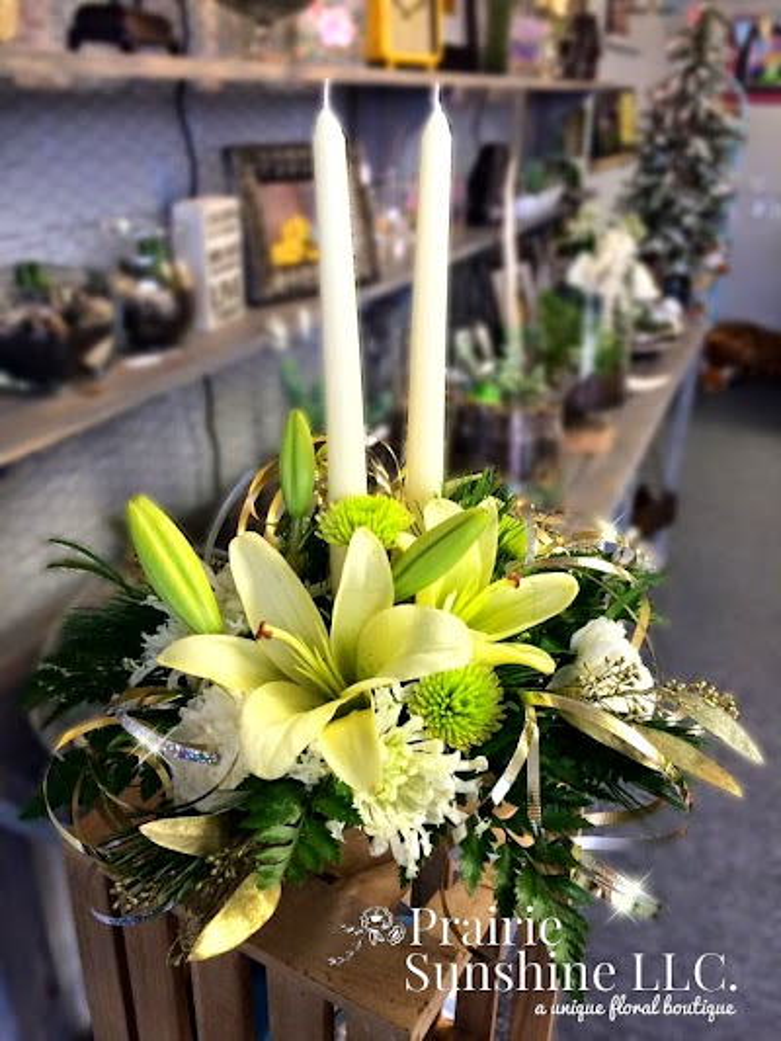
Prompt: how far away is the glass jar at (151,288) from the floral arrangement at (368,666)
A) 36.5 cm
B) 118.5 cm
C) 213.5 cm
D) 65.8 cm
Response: B) 118.5 cm

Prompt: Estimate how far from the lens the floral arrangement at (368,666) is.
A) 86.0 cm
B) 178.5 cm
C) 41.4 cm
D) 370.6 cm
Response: A) 86.0 cm

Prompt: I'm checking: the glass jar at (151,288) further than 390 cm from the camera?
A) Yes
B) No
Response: B) No

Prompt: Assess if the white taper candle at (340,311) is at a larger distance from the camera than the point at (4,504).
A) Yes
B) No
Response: B) No

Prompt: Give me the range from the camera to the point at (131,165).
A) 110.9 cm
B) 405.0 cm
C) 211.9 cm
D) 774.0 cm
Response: C) 211.9 cm

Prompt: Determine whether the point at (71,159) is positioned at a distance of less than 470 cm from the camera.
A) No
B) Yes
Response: B) Yes

